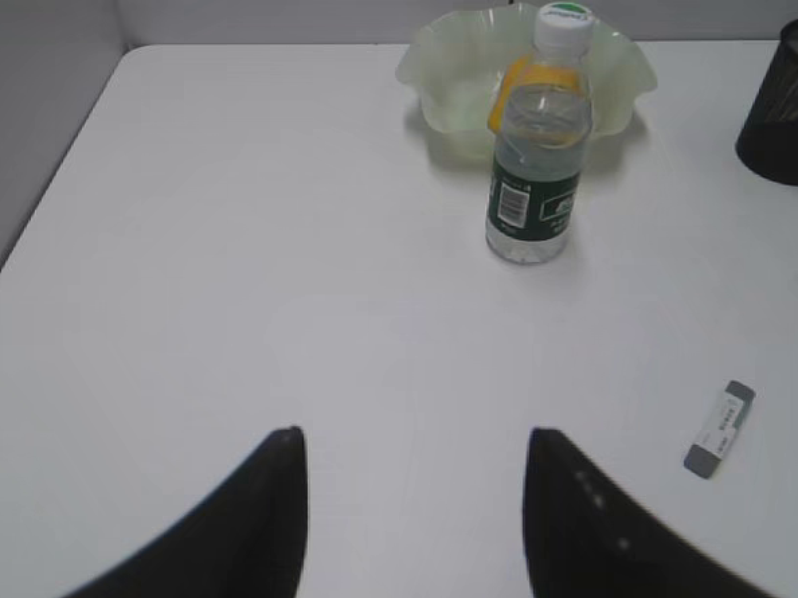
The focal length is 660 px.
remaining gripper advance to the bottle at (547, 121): 0.31 m
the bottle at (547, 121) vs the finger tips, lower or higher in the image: higher
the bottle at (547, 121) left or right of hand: right
